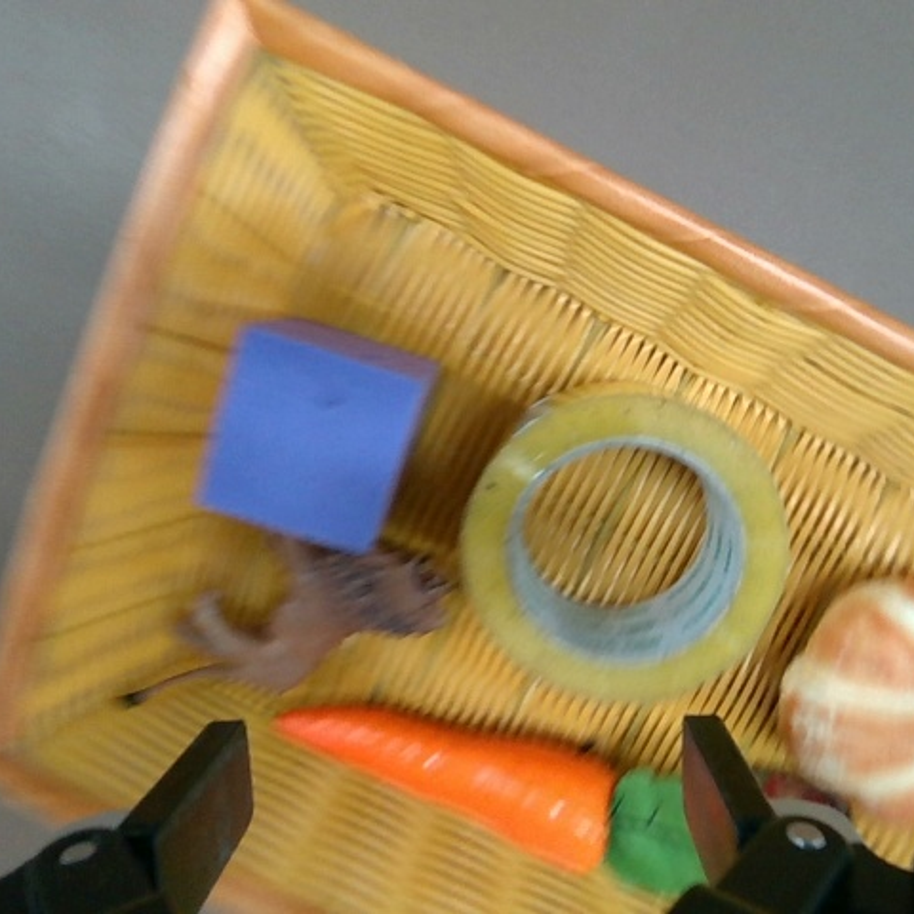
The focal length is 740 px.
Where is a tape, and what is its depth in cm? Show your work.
Pixel: (650, 648)
Endpoints: (478, 483), (772, 609)
Apparent size = √((772 − 478)² + (609 − 483)²) = 320 px
Real size ≈ 10.9 cm
Depth = focal length × real size ÷ apparent size = 740 × 10.9 ÷ 320 = 25.2 cm
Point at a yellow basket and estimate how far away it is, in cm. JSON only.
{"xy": [324, 185], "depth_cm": 27.0}
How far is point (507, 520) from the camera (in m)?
0.25
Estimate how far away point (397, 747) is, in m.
0.29
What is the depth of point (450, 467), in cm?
29.5
